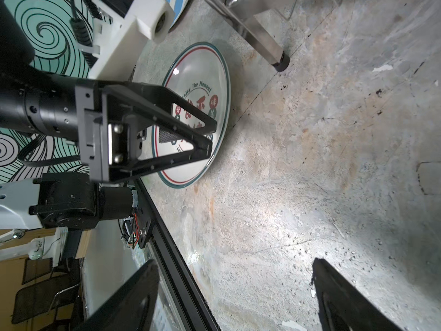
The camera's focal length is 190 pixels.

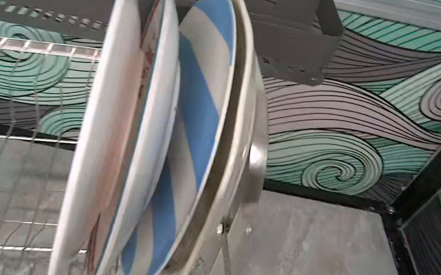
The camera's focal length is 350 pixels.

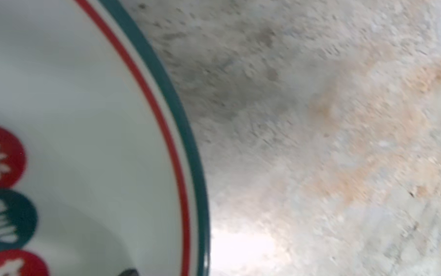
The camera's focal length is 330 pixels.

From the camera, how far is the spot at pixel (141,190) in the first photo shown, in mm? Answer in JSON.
{"value_mm": 415}
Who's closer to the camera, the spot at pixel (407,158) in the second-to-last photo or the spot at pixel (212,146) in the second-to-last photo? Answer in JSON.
{"value": "spot at pixel (212,146) in the second-to-last photo"}
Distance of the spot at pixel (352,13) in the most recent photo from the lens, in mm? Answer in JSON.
{"value_mm": 126}
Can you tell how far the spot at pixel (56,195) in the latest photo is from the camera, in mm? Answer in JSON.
{"value_mm": 107}
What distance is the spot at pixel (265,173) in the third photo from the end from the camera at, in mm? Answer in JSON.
{"value_mm": 190}
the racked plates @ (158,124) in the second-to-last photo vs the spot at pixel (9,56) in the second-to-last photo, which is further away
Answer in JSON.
{"value": "spot at pixel (9,56) in the second-to-last photo"}
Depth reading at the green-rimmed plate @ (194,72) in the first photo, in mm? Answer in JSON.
{"value_mm": 294}
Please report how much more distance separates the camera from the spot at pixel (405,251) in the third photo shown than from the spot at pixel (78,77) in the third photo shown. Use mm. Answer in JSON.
{"value_mm": 71}
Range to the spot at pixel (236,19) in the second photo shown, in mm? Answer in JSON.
{"value_mm": 200}
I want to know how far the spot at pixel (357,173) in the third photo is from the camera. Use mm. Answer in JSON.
{"value_mm": 146}
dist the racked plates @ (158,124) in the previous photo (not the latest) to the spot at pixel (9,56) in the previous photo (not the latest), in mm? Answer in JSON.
{"value_mm": 542}
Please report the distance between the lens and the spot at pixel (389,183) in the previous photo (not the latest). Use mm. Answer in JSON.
{"value_mm": 750}
